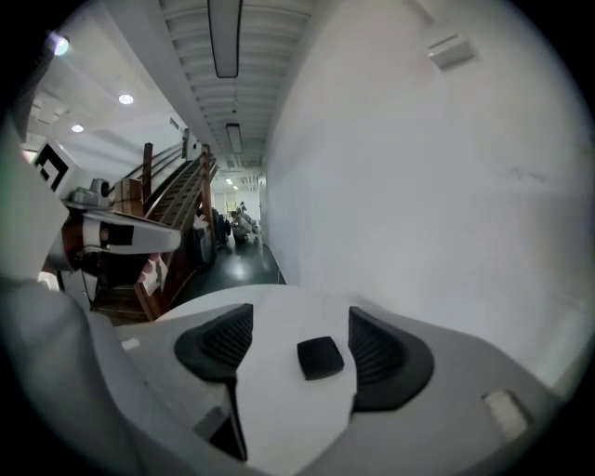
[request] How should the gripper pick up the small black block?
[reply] Grip it gently by opposite sides.
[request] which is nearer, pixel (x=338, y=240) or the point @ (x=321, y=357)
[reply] The point @ (x=321, y=357) is the nearer one.
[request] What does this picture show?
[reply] It is a wide-angle view from a gripper over a white surface with a small black block on it, in a room with a white wall and a wooden staircase.
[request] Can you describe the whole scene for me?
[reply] A gripper with two black ridged finger pads is held over a white surface, with a small black square block between the pads. A plain white wall fills the right side, and a wooden staircase with railings stands on the left. Between them a dark floor leads toward a cluttered area at the back, under long ceiling light fixtures.
